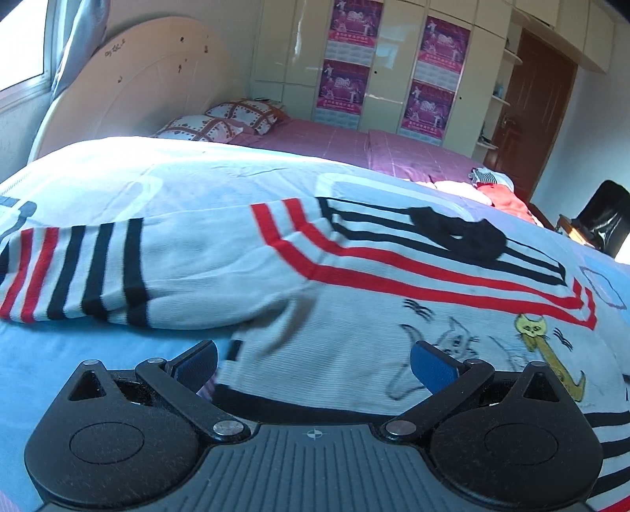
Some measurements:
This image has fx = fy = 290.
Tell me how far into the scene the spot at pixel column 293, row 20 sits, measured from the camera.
about 70.2 inches
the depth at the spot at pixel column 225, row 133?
about 43.4 inches
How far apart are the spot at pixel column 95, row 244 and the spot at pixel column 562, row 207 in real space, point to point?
about 144.4 inches
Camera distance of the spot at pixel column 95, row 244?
about 9.1 inches
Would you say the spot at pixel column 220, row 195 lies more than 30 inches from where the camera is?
no
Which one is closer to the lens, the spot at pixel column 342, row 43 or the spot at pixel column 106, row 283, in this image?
the spot at pixel column 106, row 283
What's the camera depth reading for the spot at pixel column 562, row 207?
about 92.7 inches
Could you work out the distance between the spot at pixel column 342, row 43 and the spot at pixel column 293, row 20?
about 18.1 inches
